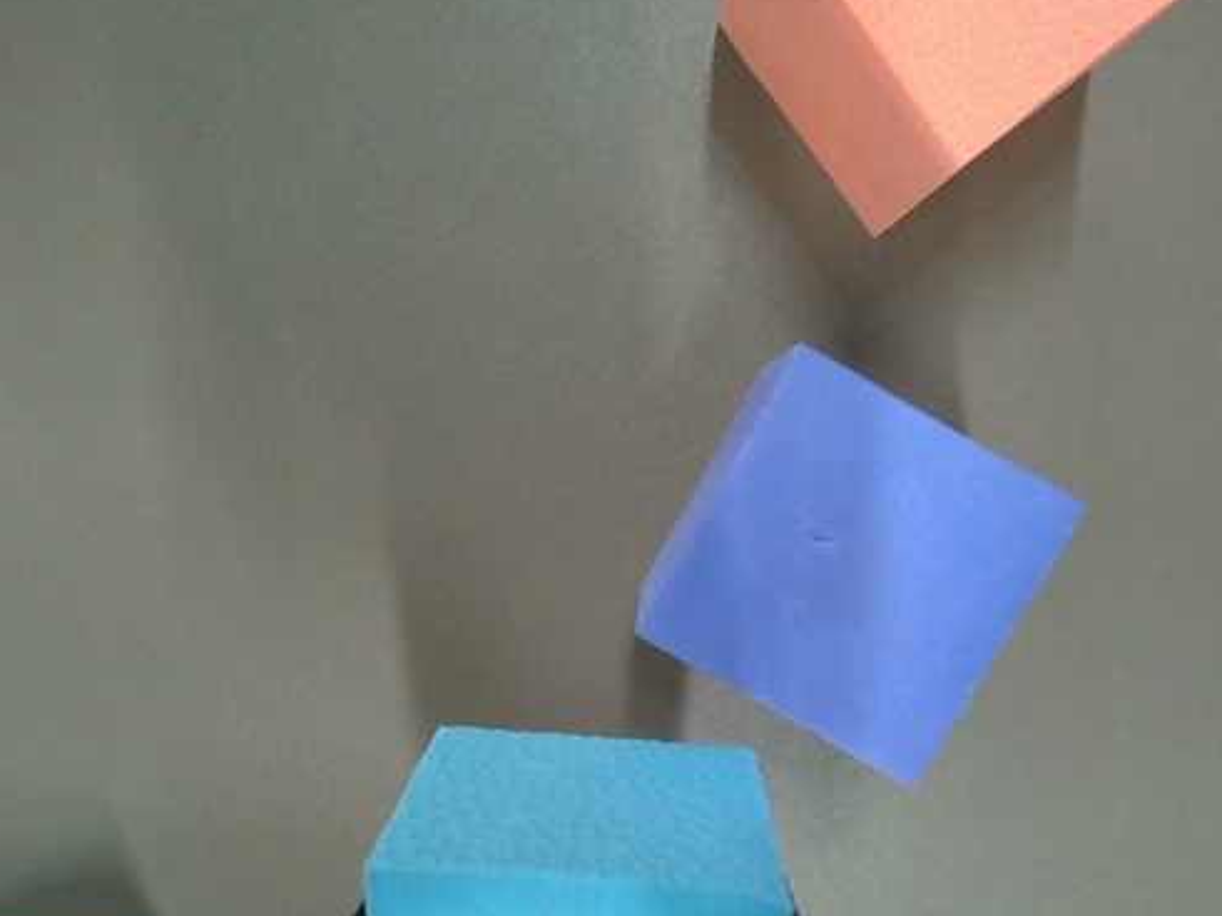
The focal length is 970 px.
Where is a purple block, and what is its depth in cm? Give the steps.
Position in the image: (847, 568)
Endpoints: (773, 708), (934, 422)
Apparent size = sqrt((934 - 773)^2 + (708 - 422)^2) = 328 px
Real size ≈ 5.9 cm
Distance from the camera = focal length * real size / apparent size = 970 * 5.9 / 328 = 17.4 cm
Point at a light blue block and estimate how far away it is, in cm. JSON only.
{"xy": [576, 892], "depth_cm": 12.9}
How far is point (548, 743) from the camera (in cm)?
17.1
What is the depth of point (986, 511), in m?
0.17
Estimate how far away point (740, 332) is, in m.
0.23
